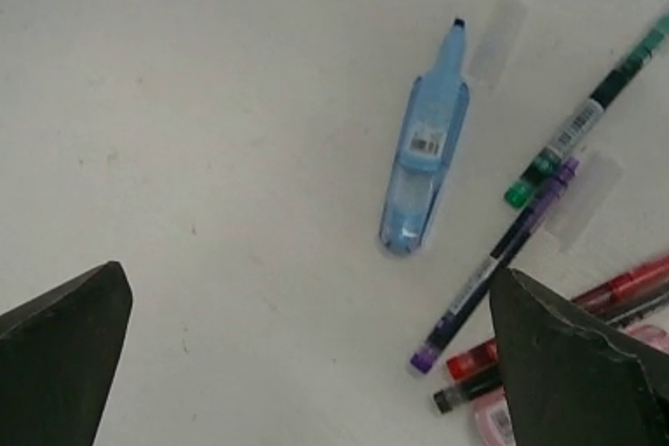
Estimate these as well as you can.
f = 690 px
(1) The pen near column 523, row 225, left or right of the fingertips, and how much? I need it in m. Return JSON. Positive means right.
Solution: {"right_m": 0.087}
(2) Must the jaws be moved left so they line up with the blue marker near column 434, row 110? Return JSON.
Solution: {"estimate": false}
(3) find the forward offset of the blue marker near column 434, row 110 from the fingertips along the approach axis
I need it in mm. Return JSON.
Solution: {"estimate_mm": 153}
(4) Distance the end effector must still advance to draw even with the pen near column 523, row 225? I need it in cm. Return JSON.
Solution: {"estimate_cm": 10.2}
